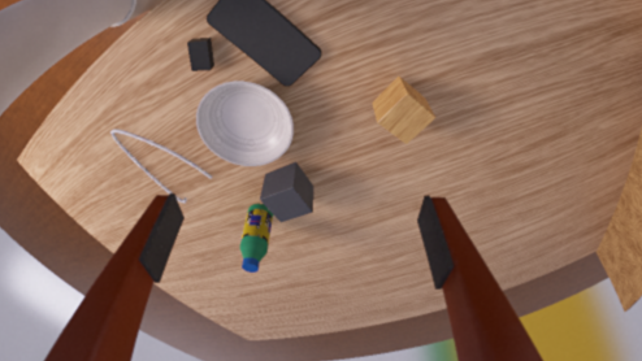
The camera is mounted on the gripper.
Is the camera more than 300 mm away from the bottle at (255,236)?
[A] No
[B] Yes
Answer: [B]
which one is more distant the box at (287,192) or the phone at (263,34)
[A] the box
[B] the phone
Answer: [A]
Do you think the block at (402,111) or the bowl at (244,124) is closer to the camera?
[A] the bowl
[B] the block
Answer: [B]
Is the point at (343,42) in front of the point at (604,239), as seen from the camera?
[A] No
[B] Yes
Answer: [B]
Work out which of the point at (265,30) and the point at (421,294) is closer to the camera.
[A] the point at (265,30)
[B] the point at (421,294)
Answer: [A]
The point at (189,296) closer than the point at (267,64)?
[A] Yes
[B] No
Answer: [B]
camera to the point at (519,109) distance pls
[A] 427 mm
[B] 2134 mm
[C] 731 mm
[D] 1248 mm
Answer: [A]
